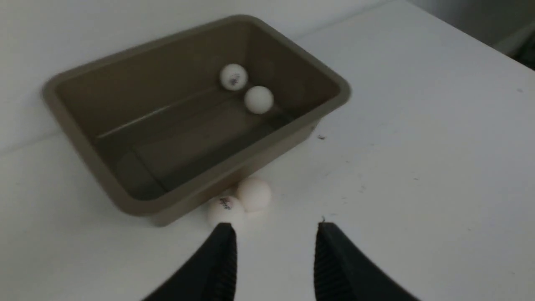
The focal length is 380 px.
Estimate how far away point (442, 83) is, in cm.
65.2
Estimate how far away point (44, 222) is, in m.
0.405
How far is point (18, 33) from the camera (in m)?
0.380
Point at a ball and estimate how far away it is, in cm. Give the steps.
Pixel: (259, 95)
Edges: (244, 99), (273, 99)
Span in the image = 273 - 244 = 29 px
Real span ~ 4.1 cm
Distance = focal length * real span / span in the image = 380 * 4.1 / 29 = 53.7 cm
